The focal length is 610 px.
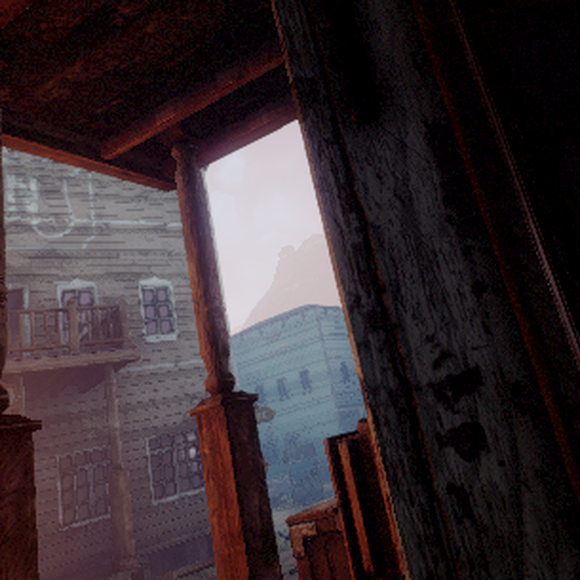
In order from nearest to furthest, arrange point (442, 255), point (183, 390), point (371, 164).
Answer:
point (442, 255) → point (371, 164) → point (183, 390)

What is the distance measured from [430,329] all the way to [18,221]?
54.2 feet

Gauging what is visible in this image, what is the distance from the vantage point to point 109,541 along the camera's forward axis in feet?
49.2

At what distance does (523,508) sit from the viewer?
0.85m

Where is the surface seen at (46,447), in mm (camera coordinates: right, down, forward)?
(-5225, 3296, 14827)

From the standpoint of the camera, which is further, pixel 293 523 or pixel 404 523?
pixel 293 523

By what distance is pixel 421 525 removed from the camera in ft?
3.08

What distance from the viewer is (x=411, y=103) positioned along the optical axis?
3.24 feet

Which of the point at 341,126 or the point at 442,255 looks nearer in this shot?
the point at 442,255

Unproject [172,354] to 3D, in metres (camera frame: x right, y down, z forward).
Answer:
(-3.01, 1.56, 17.00)

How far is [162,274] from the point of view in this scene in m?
17.5

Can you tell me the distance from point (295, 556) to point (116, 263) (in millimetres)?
13426

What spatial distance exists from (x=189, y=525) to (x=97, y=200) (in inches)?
338

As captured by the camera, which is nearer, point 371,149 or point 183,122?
point 371,149

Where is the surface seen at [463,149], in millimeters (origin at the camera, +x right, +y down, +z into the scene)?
(272, -221, 907)

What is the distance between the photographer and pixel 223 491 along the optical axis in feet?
14.0

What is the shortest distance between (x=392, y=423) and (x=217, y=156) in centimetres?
454

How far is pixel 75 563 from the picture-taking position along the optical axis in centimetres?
1452

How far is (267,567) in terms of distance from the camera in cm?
418

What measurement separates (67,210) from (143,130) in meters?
12.9

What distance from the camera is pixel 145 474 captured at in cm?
1578

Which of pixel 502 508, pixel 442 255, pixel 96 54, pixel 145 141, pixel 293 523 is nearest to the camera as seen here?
pixel 502 508

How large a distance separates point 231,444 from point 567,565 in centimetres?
357
